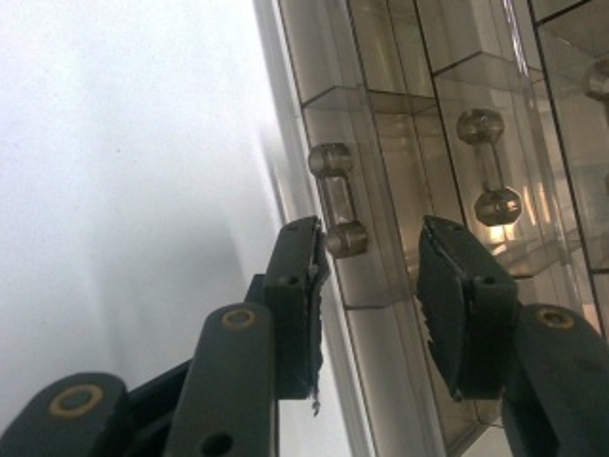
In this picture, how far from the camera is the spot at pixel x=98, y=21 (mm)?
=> Around 112 millimeters.
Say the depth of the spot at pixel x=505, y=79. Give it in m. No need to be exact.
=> About 0.12 meters.
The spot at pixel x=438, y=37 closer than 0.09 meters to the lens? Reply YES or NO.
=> NO
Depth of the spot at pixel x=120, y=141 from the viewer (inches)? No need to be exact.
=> Depth: 4 inches.
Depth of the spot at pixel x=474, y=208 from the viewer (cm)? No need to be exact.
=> It's 12 centimeters away.
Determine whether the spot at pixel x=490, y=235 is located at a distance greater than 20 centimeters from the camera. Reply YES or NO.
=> NO
